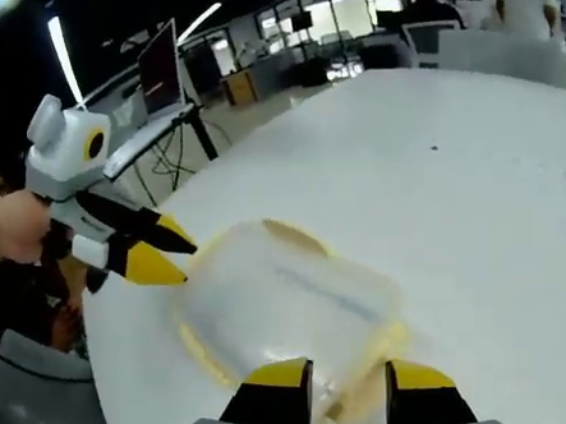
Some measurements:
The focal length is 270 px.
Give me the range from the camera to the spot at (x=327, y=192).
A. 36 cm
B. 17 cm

A

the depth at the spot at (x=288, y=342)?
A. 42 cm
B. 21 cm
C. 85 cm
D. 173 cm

B

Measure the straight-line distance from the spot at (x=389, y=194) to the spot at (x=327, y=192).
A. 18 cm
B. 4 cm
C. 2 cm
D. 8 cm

D

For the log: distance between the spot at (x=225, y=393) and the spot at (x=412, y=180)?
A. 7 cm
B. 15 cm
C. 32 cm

C

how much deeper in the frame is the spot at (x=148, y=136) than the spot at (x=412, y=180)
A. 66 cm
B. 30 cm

B

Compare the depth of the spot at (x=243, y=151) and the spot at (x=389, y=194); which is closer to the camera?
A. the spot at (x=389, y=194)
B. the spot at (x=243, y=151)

A

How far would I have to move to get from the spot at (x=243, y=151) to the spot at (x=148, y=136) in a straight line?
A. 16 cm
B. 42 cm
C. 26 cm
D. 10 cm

C

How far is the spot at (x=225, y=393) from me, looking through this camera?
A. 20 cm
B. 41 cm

A

